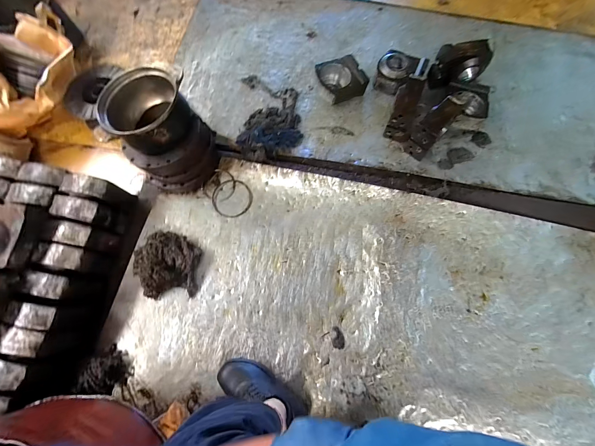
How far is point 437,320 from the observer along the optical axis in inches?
30.10

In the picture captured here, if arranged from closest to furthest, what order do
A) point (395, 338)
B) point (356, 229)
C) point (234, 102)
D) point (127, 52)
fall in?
1. point (395, 338)
2. point (356, 229)
3. point (234, 102)
4. point (127, 52)

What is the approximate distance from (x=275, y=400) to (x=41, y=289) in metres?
0.655

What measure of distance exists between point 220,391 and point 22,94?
1.225 metres

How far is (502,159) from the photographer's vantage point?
0.888 m

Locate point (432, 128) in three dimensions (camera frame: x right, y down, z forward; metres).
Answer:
(0.413, -0.290, 0.828)

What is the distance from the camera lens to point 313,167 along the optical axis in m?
0.937

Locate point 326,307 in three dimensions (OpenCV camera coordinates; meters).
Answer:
(0.085, 0.250, 0.804)

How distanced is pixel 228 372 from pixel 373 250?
528mm

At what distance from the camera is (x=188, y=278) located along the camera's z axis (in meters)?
0.812

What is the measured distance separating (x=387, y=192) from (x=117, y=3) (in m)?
1.536

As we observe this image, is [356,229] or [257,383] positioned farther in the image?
[356,229]

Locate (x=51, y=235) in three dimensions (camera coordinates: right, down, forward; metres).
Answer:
(-0.662, 0.035, 0.730)

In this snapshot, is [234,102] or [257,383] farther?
[234,102]

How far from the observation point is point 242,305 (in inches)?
31.93

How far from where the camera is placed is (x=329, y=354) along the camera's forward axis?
75.6cm

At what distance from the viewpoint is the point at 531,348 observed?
726mm

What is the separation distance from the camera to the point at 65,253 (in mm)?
729

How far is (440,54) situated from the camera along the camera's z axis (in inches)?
38.32

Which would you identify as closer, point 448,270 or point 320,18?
point 448,270

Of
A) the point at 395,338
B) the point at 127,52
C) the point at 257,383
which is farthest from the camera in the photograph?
the point at 127,52

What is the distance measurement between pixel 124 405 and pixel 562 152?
136.4cm

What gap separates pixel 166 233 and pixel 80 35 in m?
1.101
